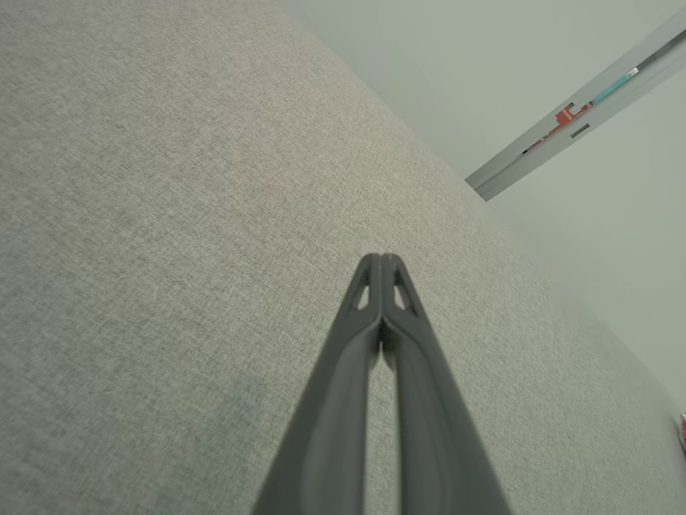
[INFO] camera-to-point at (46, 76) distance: 17 cm
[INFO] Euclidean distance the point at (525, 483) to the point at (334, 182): 24 cm
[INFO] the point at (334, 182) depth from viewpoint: 25 cm
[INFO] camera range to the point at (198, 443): 14 cm
